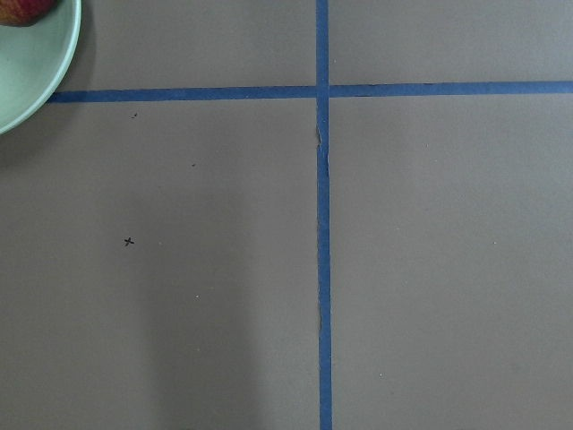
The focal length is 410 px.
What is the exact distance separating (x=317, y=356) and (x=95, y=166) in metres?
0.247

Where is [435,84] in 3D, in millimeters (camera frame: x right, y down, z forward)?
(122, -107, 343)

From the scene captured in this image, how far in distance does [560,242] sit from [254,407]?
0.291 m

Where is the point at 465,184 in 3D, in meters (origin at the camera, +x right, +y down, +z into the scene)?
(0.148, -0.025, 0.344)

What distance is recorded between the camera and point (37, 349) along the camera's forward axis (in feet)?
1.161

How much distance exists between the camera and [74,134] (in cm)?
35.0

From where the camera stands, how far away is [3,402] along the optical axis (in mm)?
355

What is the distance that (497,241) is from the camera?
345 millimetres

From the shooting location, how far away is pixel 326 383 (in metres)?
0.349

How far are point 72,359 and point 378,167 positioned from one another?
0.307 meters

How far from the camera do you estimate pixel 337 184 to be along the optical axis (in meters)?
0.346

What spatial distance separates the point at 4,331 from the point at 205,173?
0.722 feet

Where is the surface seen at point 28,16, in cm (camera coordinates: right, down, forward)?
(-19.3, -14.6, 30.6)

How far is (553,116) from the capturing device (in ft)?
1.122

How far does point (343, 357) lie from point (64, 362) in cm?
23.9

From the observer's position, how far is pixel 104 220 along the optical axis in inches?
13.81

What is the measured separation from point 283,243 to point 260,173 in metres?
0.062

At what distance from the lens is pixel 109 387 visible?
1.159ft
